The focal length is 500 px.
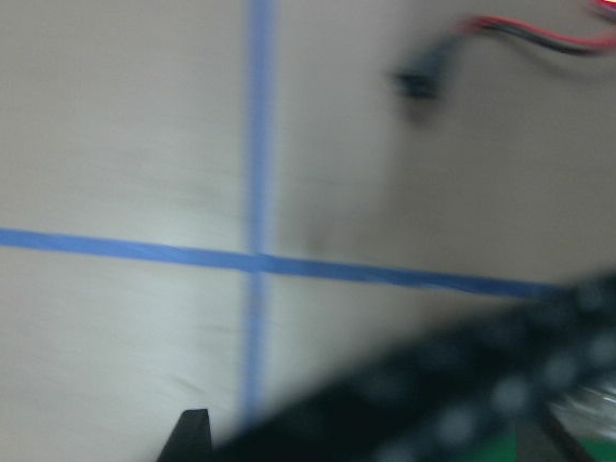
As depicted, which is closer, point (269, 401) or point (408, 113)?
point (408, 113)

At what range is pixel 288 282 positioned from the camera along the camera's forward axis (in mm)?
290

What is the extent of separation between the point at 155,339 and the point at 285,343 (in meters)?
0.08

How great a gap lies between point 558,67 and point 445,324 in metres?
0.15

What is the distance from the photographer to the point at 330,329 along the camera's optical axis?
0.961 feet

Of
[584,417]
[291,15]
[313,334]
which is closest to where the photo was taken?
[584,417]

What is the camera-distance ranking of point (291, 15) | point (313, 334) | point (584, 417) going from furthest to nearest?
point (313, 334) → point (291, 15) → point (584, 417)

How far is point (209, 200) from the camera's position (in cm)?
28.5

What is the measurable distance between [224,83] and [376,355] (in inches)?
6.96

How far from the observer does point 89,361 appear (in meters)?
0.30

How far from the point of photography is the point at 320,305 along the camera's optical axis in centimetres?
29.1

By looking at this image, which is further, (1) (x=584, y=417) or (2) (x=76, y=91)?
(2) (x=76, y=91)

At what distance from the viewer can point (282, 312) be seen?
29.2 centimetres

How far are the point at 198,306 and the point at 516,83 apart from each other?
0.22 metres

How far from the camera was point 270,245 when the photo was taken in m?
0.29

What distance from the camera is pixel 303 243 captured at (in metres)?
0.29

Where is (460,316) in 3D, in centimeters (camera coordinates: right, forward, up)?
(8.9, 29.0, -5.0)

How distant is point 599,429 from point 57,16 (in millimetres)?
341

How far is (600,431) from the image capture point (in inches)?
8.84

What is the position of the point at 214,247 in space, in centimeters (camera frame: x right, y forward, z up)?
(-5.3, 28.8, -0.9)

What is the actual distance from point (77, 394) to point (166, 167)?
0.481ft

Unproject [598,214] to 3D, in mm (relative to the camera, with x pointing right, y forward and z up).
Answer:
(165, 281, 9)

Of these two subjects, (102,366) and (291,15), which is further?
(102,366)
